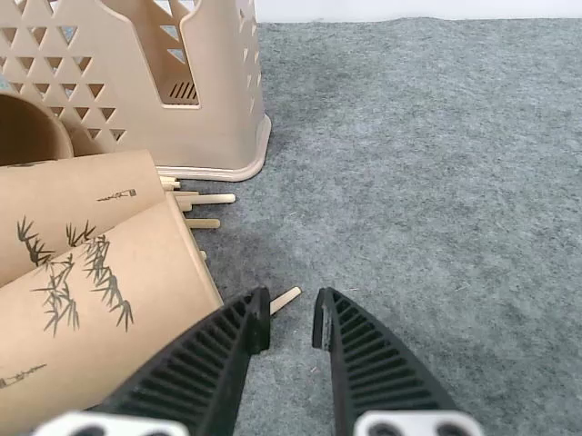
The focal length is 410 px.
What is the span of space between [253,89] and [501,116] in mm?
182

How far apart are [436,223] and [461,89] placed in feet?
0.472

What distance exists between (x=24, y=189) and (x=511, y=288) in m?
0.230

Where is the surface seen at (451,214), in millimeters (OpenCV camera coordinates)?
(90, -2, 244)

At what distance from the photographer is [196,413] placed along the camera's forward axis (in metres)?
0.080

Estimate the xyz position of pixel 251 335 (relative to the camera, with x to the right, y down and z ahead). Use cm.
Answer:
(-1.4, 3.3, 11.5)

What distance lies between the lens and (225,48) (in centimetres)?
20.4

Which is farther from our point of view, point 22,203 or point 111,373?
point 22,203

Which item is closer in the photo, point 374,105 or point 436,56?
point 374,105

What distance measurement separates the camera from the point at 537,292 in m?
0.209

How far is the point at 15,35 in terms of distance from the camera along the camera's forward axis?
201 millimetres

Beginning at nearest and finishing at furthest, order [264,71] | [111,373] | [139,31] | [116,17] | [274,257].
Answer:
[111,373]
[116,17]
[274,257]
[139,31]
[264,71]

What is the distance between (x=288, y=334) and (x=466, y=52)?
29.9 centimetres

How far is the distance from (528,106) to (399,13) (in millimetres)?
175

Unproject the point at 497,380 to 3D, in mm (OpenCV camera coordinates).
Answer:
(88, 72, 183)

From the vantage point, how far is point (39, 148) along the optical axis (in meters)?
0.242

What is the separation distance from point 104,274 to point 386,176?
181mm

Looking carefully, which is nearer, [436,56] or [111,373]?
[111,373]

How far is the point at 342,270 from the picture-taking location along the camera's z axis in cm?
22.3

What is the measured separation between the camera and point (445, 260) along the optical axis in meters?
0.224

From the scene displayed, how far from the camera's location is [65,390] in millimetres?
136

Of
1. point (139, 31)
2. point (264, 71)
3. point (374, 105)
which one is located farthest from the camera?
point (264, 71)

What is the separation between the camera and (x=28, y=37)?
202 mm
